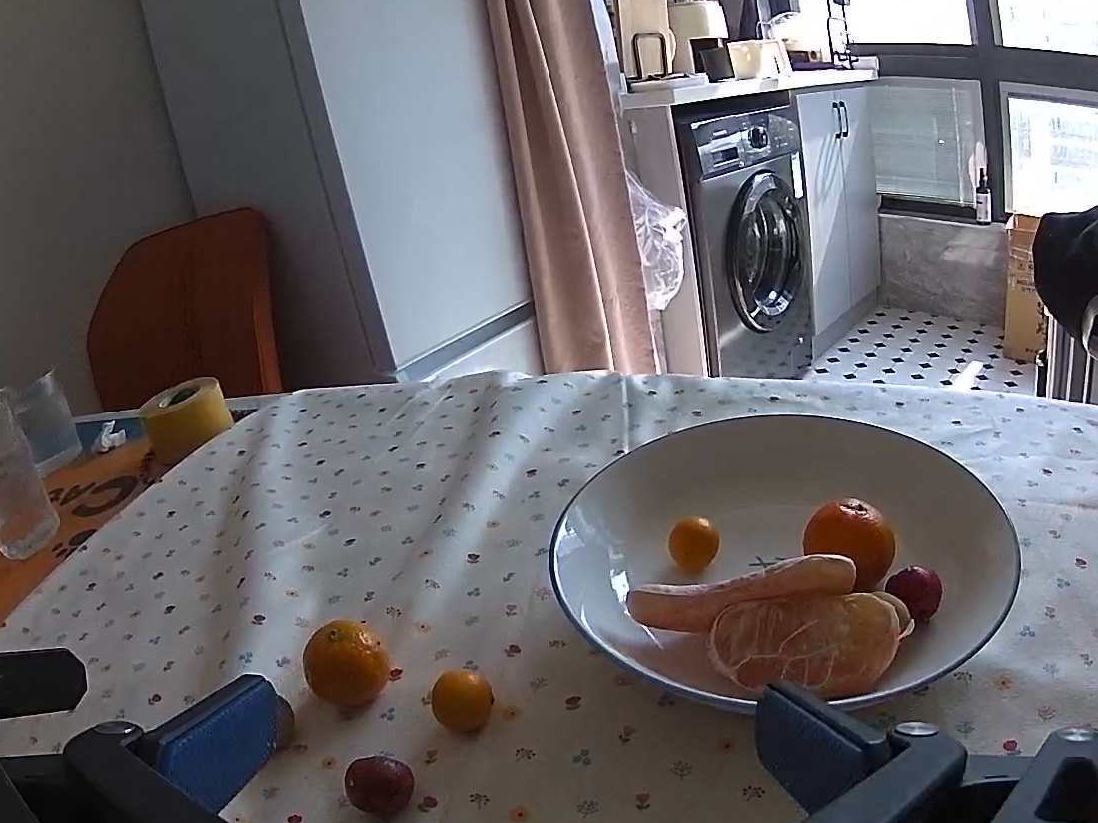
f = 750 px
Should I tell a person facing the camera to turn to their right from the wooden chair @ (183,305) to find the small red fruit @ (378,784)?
no
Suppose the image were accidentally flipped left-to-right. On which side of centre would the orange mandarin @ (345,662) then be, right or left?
right
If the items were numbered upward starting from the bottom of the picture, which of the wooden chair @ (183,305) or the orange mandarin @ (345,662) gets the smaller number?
the orange mandarin
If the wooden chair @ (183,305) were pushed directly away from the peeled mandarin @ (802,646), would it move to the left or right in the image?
left
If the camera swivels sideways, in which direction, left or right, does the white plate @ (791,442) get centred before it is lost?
right
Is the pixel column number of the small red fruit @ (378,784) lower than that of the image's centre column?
yes
